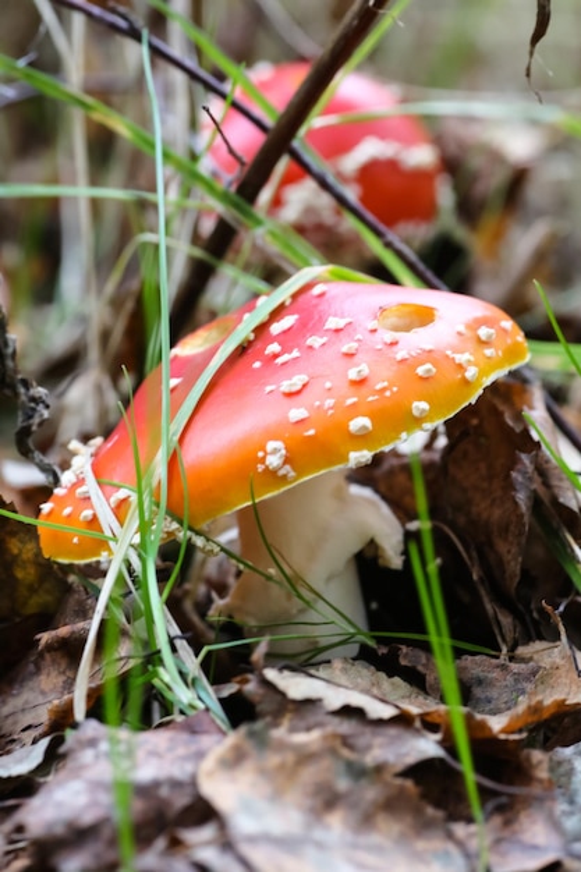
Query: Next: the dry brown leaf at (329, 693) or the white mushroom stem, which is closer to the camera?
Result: the dry brown leaf
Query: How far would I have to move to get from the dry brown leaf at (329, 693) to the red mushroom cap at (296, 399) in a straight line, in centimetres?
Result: approximately 6.3 centimeters
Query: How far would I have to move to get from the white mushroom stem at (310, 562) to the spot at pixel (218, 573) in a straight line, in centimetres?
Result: approximately 6.2 centimeters
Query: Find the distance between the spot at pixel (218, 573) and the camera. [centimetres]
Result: approximately 38.8 centimeters
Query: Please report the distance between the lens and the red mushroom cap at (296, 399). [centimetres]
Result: approximately 28.1 centimeters
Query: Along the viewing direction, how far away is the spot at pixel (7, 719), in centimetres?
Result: approximately 30.7 centimeters
